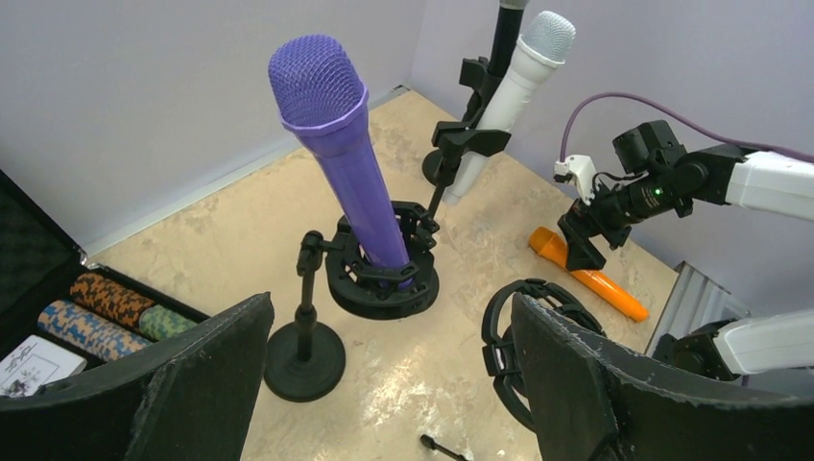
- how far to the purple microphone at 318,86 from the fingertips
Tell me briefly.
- I'd put it at 0.115 m.
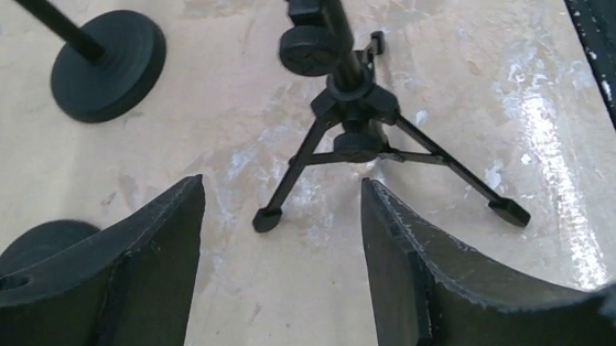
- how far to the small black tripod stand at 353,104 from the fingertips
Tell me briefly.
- I'd put it at 0.084 m.
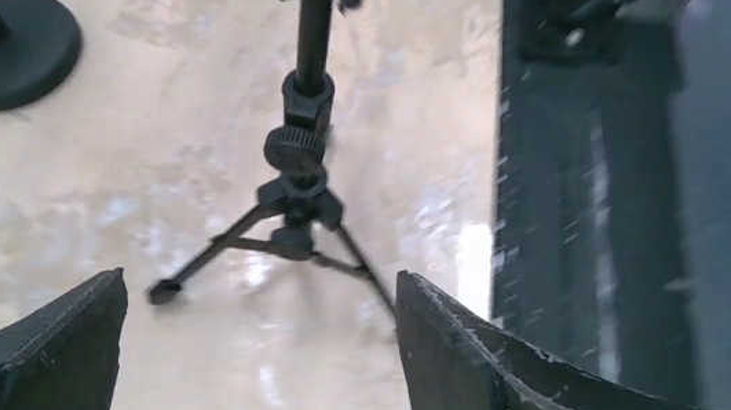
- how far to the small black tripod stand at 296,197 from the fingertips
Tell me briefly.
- I'd put it at 0.127 m.
